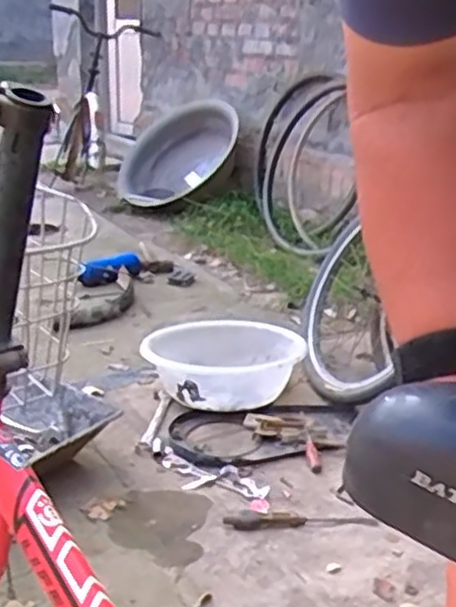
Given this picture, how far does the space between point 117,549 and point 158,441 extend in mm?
319

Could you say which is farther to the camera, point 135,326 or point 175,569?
point 135,326

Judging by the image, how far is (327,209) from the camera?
251.4cm

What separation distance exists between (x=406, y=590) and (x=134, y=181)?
218.6 centimetres

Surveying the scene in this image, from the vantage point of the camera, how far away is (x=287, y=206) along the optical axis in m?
2.578

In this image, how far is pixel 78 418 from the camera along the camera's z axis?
127.8cm

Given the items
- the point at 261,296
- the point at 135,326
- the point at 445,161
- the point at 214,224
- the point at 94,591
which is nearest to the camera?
the point at 445,161

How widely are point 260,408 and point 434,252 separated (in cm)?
112.1

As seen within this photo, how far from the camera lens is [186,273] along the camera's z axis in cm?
222.9

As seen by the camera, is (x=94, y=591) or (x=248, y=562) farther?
(x=248, y=562)

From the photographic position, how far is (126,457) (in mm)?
1289

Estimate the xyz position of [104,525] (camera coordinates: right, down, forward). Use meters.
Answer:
(-0.193, 0.348, 1.127)

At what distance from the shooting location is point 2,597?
94.0 centimetres

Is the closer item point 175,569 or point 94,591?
point 94,591

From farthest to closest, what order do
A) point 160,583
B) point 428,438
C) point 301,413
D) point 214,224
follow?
point 214,224 > point 301,413 > point 160,583 > point 428,438

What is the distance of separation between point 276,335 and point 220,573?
66.9 cm

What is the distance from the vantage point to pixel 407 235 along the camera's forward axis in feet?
1.077

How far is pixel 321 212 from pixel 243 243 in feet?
0.996

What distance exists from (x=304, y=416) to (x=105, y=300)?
72.8 centimetres

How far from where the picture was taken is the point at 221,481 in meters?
1.230

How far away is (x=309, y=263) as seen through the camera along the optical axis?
91.04 inches

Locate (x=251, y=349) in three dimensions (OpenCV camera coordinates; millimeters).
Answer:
(50, 101, 1571)

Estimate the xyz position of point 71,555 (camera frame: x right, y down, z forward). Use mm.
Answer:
(-123, 198, 563)
